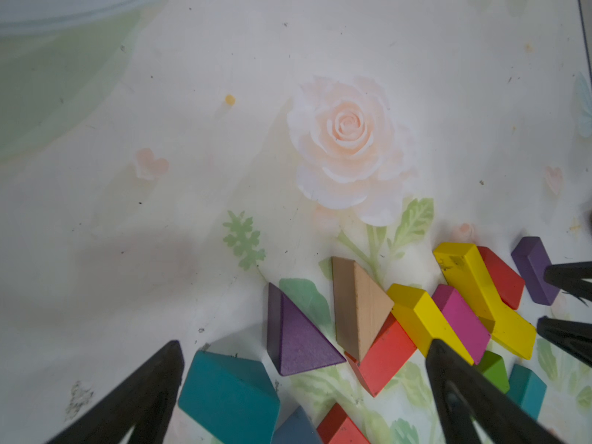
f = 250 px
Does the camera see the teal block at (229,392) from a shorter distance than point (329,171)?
Yes.
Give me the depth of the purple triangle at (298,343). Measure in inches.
5.4 inches.
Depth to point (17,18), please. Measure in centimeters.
12.7 centimeters.
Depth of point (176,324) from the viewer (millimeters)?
146 millimeters.
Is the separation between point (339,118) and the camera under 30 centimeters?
Yes.
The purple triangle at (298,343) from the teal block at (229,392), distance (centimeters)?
4.1 centimeters.
